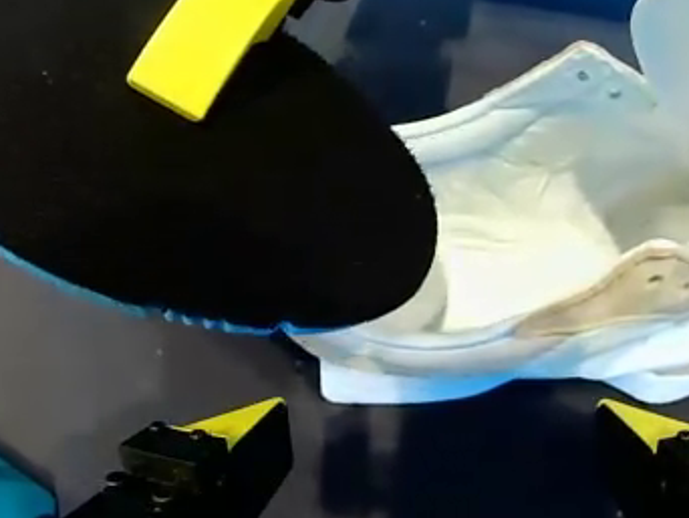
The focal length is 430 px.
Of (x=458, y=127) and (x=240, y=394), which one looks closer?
(x=458, y=127)

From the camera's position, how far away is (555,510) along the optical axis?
0.491 ft

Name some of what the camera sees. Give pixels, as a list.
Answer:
- shoe (607, 259)

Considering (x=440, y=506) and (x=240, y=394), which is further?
(x=240, y=394)

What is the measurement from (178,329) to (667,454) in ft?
0.790

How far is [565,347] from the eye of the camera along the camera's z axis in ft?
0.338

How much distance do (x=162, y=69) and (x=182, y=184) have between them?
27 millimetres

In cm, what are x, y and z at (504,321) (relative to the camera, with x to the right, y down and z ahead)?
(4.1, 1.7, 10.5)

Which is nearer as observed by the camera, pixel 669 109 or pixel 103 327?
pixel 669 109

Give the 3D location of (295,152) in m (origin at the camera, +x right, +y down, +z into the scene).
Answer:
(-0.012, -0.025, 0.100)

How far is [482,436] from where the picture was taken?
0.174 meters

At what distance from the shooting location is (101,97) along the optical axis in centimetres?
7.9

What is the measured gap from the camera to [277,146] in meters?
0.099

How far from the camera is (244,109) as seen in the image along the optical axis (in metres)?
0.097

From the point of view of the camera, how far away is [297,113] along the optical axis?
10.3 centimetres

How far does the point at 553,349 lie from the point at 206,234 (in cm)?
9.1

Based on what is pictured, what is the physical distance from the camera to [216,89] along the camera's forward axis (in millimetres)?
88

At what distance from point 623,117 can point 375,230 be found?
3.77 inches
